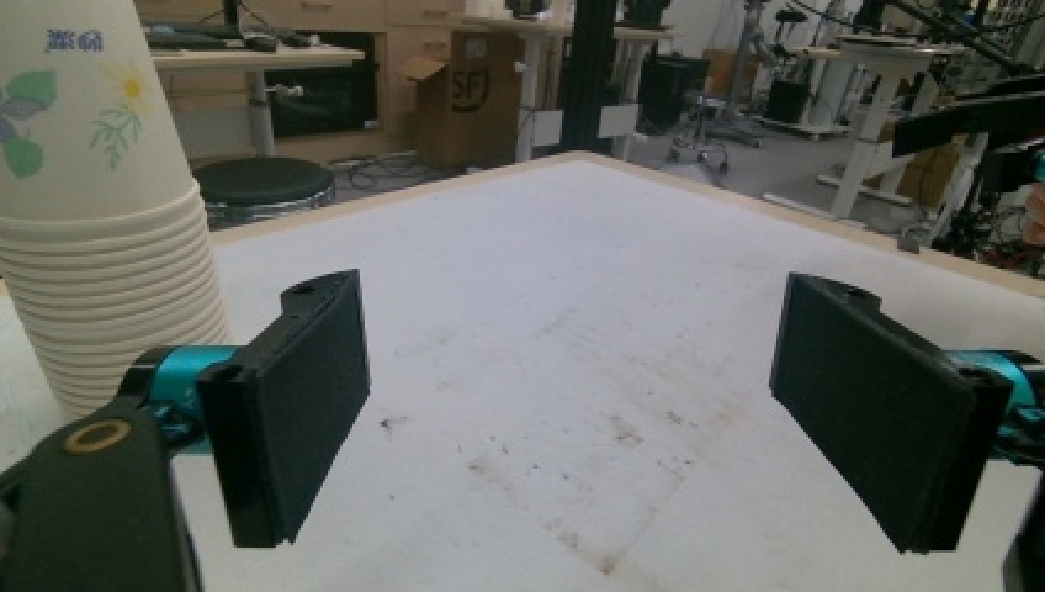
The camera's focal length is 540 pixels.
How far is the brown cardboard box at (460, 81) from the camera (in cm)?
250.9
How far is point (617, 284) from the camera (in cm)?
40.5
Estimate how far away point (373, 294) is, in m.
0.362
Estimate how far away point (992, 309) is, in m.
0.432
